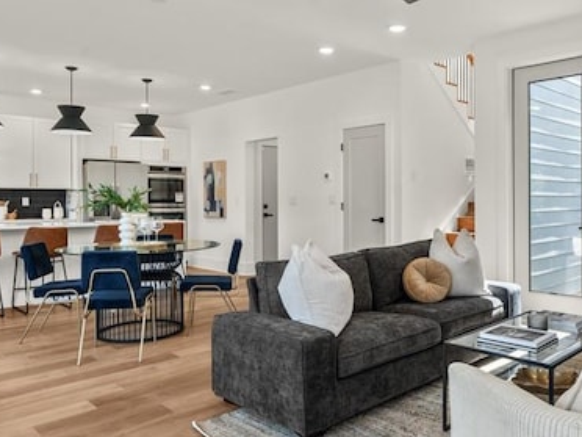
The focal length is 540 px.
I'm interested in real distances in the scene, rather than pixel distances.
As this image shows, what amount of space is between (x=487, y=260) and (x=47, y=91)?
647cm

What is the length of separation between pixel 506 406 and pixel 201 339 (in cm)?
372

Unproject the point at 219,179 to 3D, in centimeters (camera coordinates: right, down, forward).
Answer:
(-113, -63, 909)

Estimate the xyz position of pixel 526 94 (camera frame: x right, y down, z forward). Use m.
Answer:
(2.23, -1.17, 4.94)

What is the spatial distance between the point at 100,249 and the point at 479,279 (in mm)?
2898

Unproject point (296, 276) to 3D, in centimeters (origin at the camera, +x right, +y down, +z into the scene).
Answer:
(4, 31, 291)

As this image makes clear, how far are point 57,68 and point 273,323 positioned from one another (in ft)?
17.0

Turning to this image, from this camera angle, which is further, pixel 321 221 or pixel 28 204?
pixel 28 204

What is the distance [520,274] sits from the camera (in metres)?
4.95

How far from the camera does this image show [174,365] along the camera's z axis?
3935 mm

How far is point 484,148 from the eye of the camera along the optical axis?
17.0 ft

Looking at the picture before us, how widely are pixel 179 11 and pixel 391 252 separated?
2.69 metres

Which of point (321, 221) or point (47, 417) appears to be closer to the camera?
point (47, 417)

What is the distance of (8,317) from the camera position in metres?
5.78

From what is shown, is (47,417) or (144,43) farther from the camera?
(144,43)

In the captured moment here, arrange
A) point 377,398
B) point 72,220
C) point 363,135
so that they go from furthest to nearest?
point 72,220 > point 363,135 > point 377,398

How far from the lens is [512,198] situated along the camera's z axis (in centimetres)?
499

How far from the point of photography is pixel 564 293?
15.3 feet

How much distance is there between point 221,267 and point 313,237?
2506 mm

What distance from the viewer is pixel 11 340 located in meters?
4.77

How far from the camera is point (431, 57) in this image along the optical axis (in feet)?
19.4

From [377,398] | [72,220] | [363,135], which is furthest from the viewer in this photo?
[72,220]

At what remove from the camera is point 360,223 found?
664 cm
